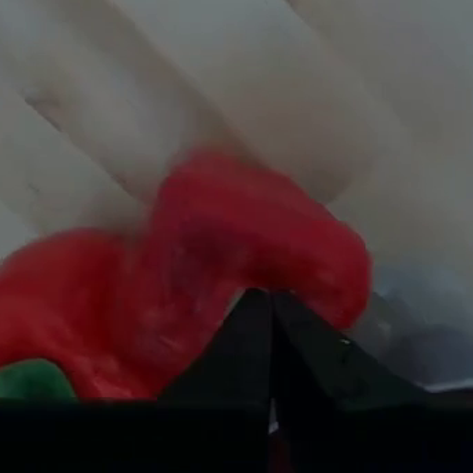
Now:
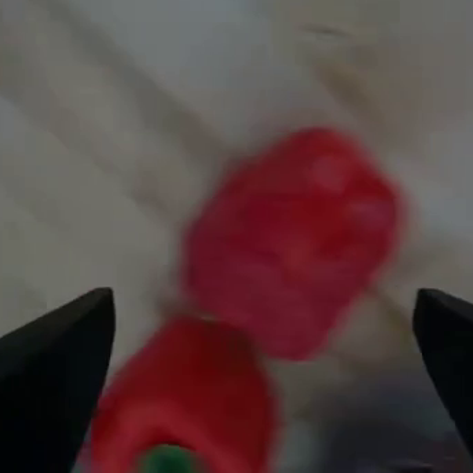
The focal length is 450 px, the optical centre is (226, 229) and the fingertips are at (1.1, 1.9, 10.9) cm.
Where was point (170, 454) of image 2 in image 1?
[33, 369]
